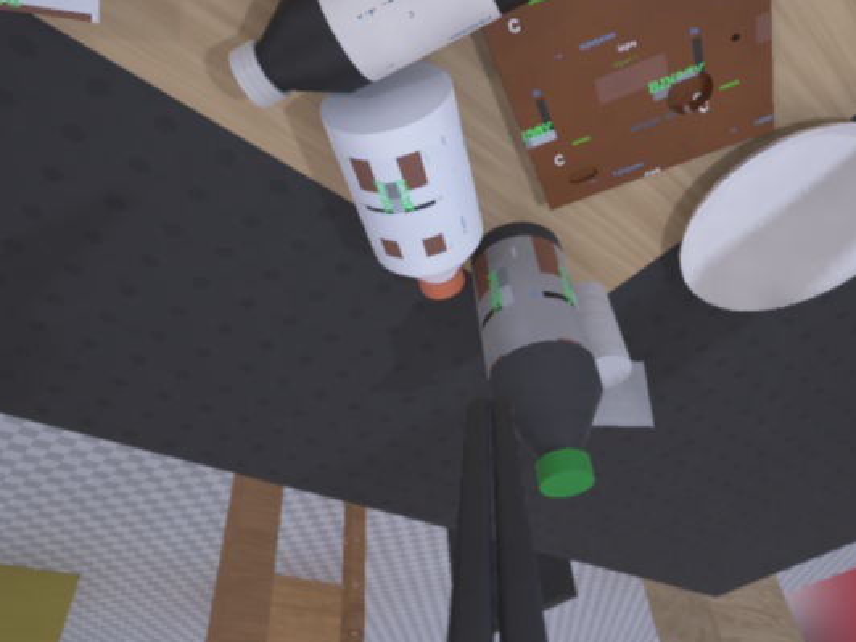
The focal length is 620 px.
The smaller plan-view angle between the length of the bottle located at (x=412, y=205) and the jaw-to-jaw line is 82 degrees.
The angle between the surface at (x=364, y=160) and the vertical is 63 degrees.
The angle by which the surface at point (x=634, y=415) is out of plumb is 18 degrees.
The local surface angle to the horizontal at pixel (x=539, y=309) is 90 degrees.
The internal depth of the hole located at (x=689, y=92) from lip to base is 1.0 centimeters.
